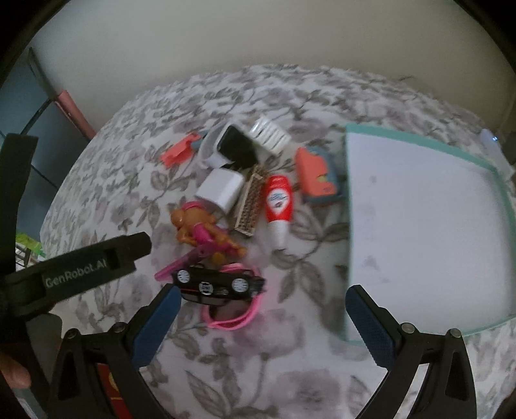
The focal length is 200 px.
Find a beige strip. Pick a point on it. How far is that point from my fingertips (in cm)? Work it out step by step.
Where the fingertips would meet: at (263, 281), depth ~ 12.9 cm
Beige strip: at (250, 206), depth ~ 19.7 cm
Ahead = object depth - fingertip depth = 19.7 - 12.9 = 6.8 cm
Right of the fingertips ~ -1.2 cm
Down from the fingertips ~ -5.7 cm
Distance = sqrt(ahead**2 + right**2 + down**2) = sqrt(6.8**2 + (-1.2)**2 + (-5.7)**2) = 9.0 cm
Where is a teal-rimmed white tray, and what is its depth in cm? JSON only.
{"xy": [419, 213], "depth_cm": 16.7}
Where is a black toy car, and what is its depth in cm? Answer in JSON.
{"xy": [216, 285], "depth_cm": 13.7}
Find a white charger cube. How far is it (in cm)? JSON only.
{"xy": [221, 189], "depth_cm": 20.1}
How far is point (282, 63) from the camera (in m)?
0.396
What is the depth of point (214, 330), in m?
0.166
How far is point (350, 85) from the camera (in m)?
0.296
